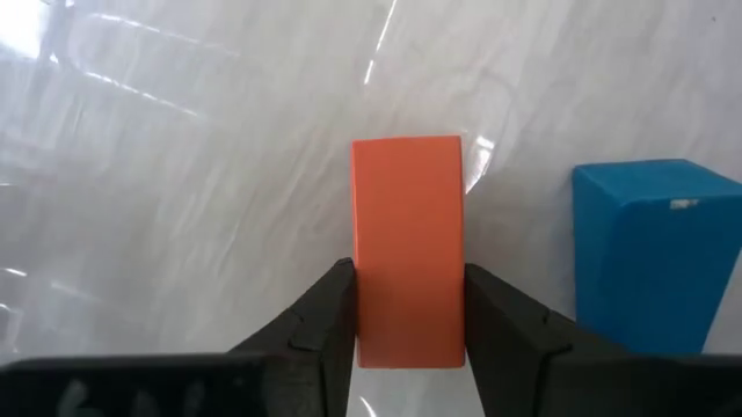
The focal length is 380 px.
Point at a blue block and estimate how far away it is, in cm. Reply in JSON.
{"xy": [657, 207], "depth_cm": 8.4}
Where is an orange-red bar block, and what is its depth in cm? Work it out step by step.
Position in the image: (408, 192)
Endpoints: (406, 138), (410, 368)
Size in pixels = √((410 − 406)² + (368 − 138)²) = 230 px
True size ≈ 5.8 cm
Depth = focal length × true size / size in pixels = 380 × 5.8 / 230 = 9.6 cm
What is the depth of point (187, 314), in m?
0.11
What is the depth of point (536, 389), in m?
0.06
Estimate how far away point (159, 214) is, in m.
0.11
